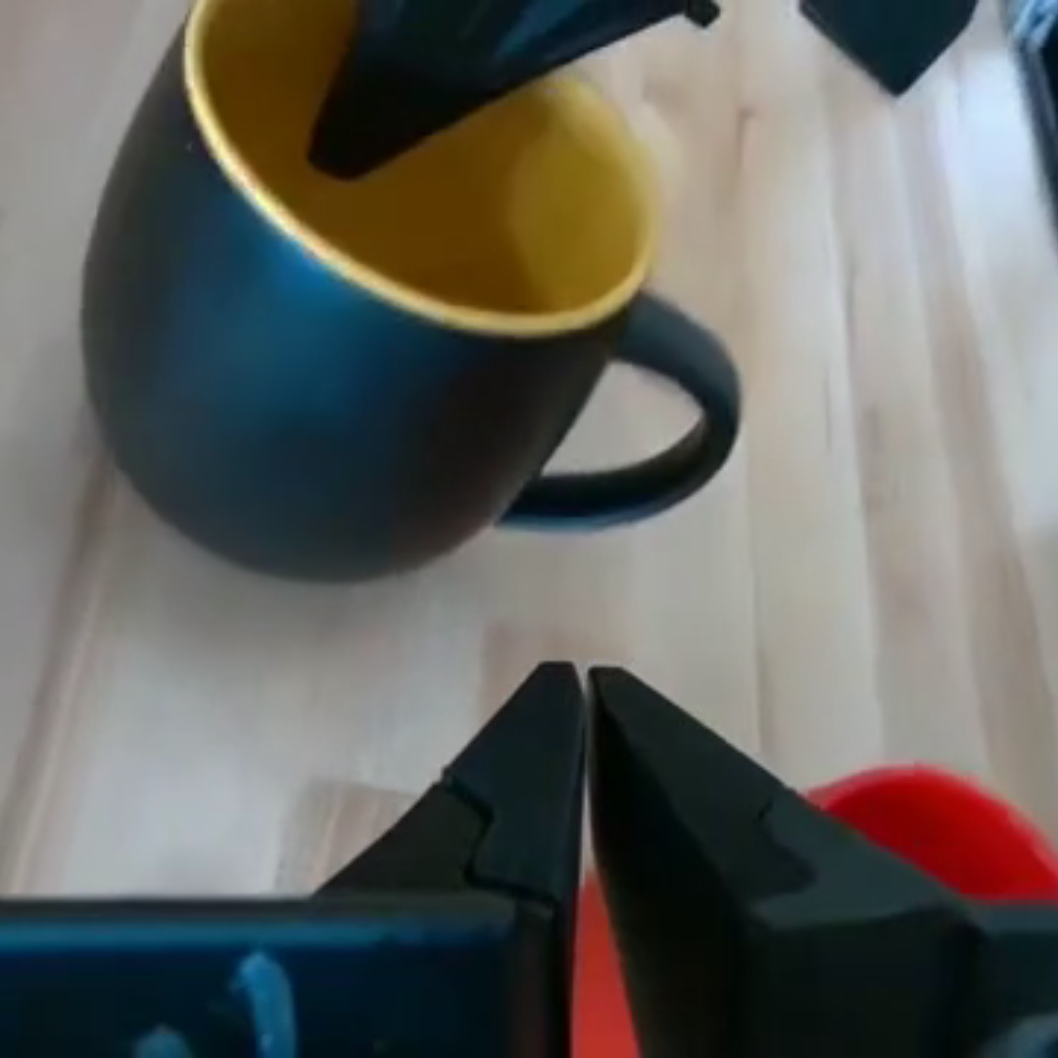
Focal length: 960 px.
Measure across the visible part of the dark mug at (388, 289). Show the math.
Real size ≈ 9.7 cm
Endpoints: (86, 289), (642, 289)
Size in pixels = 642 − 86 = 556 px
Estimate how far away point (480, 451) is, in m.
0.16
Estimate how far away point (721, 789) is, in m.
0.07
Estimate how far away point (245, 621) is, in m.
0.23
